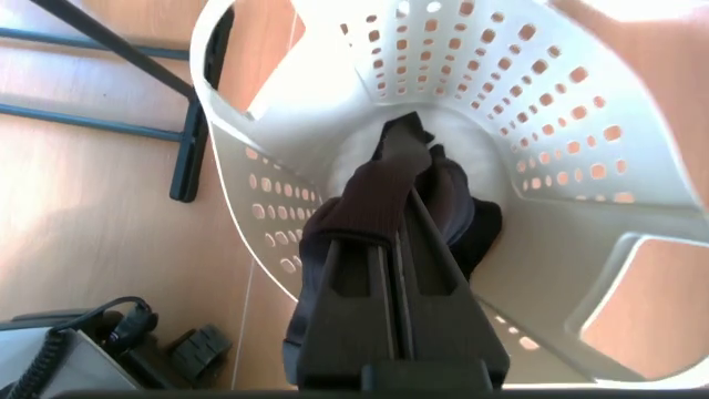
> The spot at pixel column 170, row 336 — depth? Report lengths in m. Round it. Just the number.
0.69
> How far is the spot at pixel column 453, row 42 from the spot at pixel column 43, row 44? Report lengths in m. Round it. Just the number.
0.88
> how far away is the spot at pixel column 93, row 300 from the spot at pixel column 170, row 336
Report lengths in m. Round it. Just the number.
0.18
